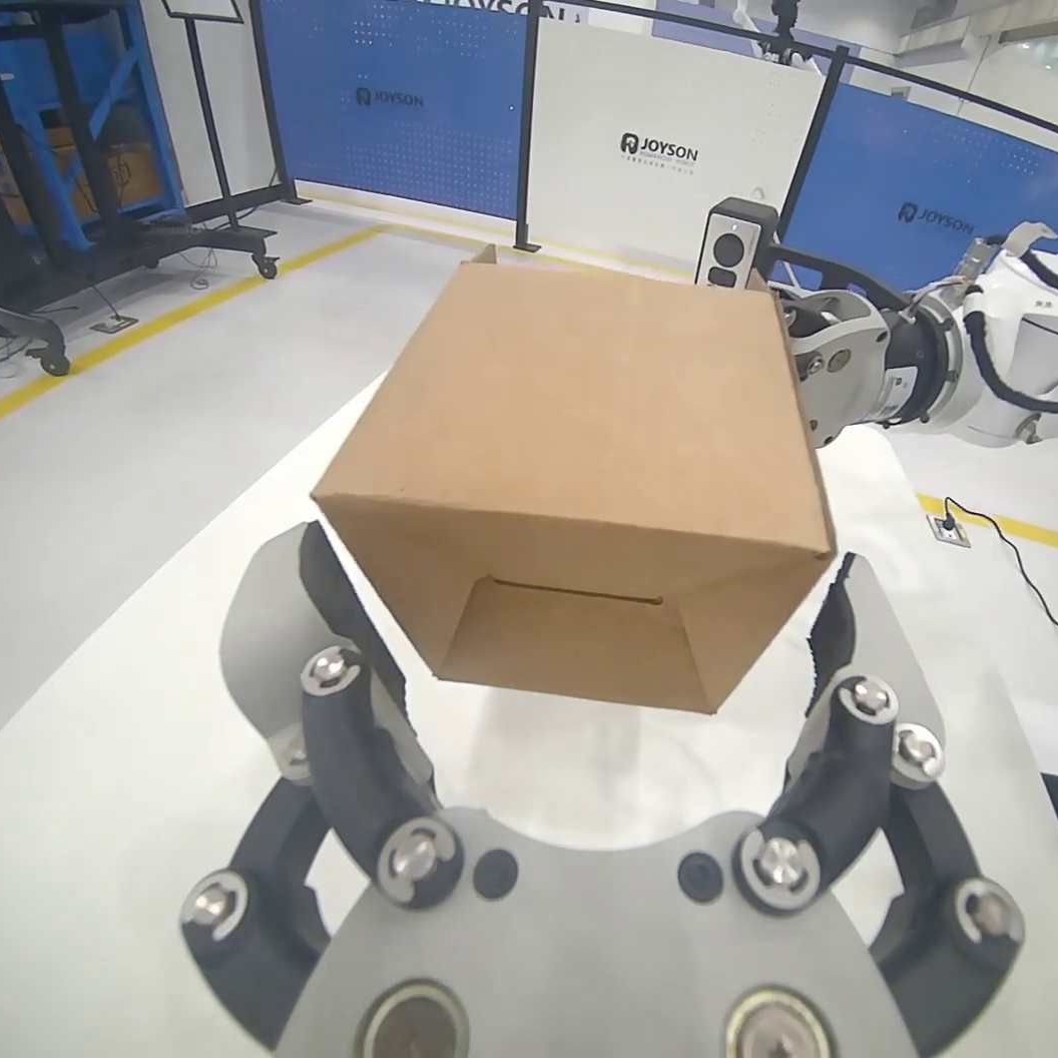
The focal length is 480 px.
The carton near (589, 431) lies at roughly 8.5 cm from the camera.
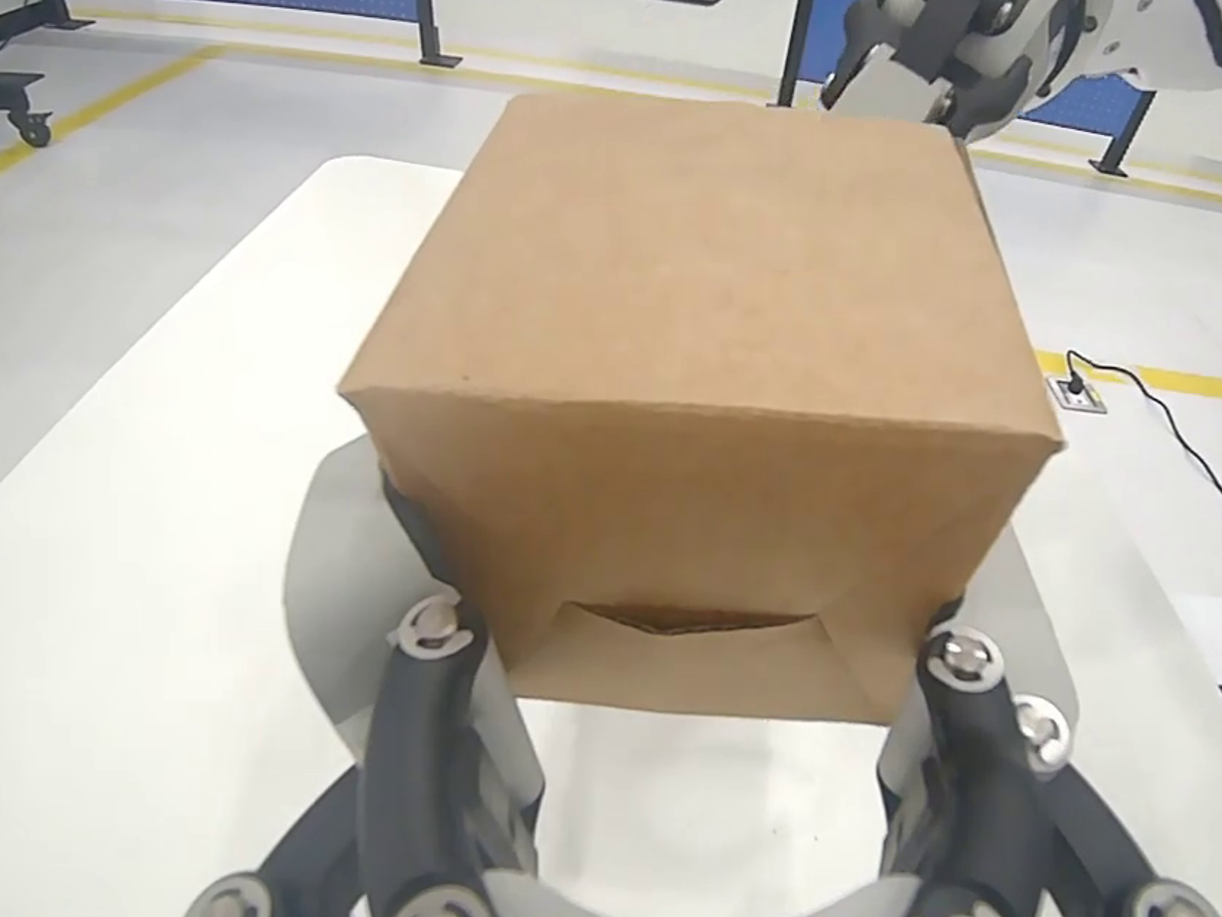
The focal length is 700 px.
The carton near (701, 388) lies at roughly 7.7 cm from the camera.
